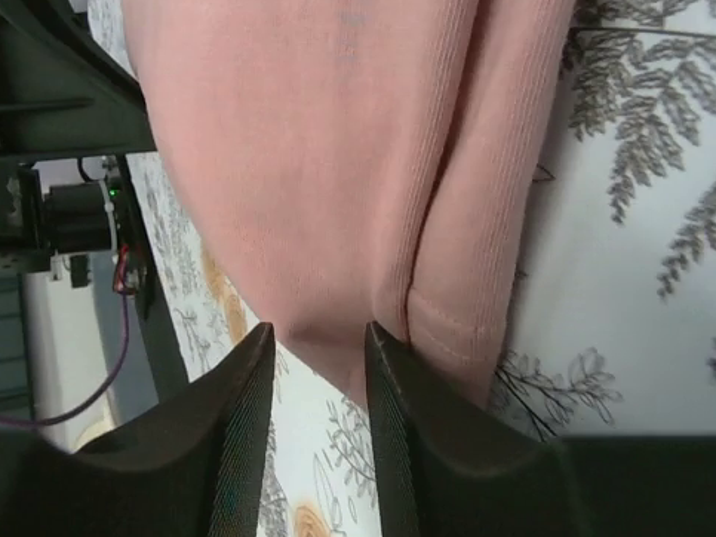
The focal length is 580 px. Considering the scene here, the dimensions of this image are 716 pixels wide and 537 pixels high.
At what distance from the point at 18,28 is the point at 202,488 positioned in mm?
242

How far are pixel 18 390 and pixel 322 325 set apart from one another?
108.12 inches

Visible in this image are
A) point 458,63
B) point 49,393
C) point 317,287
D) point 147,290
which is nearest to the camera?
point 458,63

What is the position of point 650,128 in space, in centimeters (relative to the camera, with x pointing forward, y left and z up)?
(8.4, -4.1, 2.0)

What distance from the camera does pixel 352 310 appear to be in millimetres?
146

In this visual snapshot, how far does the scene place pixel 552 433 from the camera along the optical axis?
0.108 metres

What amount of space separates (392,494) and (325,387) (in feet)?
0.328

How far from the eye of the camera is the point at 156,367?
47.3cm

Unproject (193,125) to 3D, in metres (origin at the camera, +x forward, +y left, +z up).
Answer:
(0.169, 0.049, 0.042)

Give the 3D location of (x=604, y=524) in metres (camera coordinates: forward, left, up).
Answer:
(0.032, -0.013, -0.014)

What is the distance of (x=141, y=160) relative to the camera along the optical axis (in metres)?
0.427

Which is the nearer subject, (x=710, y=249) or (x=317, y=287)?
(x=710, y=249)

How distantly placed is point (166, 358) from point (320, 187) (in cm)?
33.3

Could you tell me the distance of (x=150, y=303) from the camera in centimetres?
46.7

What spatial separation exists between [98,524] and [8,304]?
3.039 meters

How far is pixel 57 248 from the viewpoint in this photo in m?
0.468

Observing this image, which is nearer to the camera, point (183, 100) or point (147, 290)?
point (183, 100)

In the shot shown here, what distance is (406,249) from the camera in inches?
4.76

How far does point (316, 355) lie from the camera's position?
16.1 cm

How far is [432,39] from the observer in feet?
0.330

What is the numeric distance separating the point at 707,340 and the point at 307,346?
101mm

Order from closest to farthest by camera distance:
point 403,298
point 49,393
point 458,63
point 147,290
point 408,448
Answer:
point 408,448
point 458,63
point 403,298
point 147,290
point 49,393
